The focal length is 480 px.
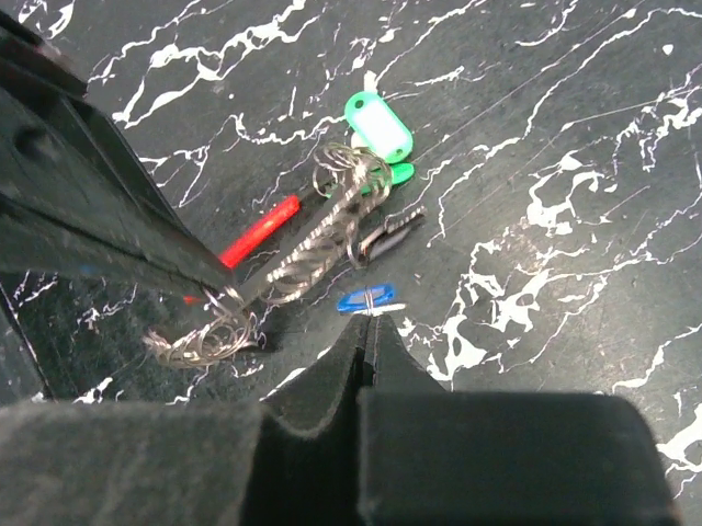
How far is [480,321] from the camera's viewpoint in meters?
0.244

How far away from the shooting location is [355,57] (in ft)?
0.904

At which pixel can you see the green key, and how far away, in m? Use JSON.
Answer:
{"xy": [378, 123], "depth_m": 0.251}

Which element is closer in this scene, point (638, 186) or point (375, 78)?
point (638, 186)

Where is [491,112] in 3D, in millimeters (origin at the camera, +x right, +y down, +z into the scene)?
(76, -81, 249)

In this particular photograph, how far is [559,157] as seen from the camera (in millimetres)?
237

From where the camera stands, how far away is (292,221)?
0.280m

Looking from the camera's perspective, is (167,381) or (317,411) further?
(167,381)

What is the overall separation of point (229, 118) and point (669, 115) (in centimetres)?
24.4

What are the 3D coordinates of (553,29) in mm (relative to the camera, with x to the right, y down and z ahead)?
(107, -124, 242)

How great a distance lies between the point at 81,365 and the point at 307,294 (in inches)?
6.38

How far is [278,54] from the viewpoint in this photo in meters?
0.291

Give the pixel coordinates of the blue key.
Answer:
(365, 299)

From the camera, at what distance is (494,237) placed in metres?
0.245

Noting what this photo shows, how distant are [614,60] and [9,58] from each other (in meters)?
0.251

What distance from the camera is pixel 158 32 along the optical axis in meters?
0.318

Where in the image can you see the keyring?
(306,247)

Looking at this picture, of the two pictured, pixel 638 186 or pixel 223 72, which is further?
pixel 223 72

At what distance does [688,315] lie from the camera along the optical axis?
21.4 centimetres

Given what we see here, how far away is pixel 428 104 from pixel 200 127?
0.142m

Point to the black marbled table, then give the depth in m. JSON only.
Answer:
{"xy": [643, 219], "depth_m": 0.223}
